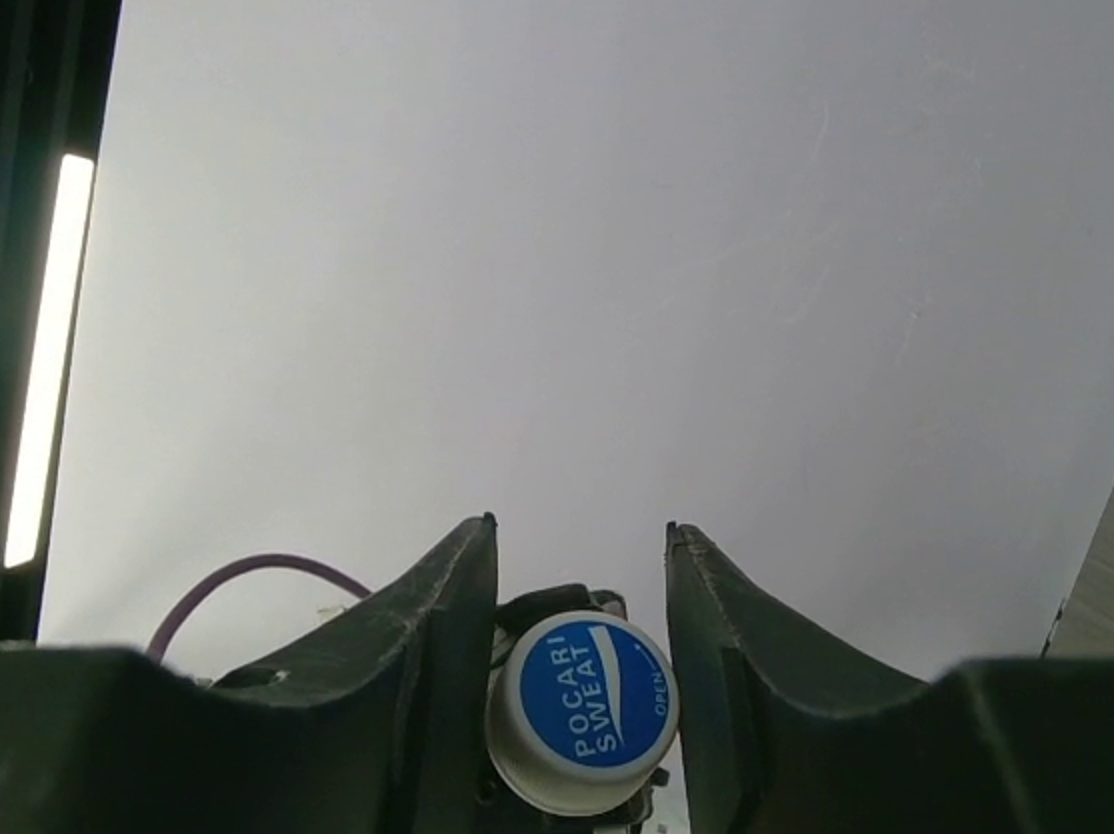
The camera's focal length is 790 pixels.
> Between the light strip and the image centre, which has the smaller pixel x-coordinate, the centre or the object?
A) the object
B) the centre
A
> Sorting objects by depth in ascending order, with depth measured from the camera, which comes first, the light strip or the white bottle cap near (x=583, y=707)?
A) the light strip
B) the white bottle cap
B
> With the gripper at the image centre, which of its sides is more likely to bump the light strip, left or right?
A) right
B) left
B
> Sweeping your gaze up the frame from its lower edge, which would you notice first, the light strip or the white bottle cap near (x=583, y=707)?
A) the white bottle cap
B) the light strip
A
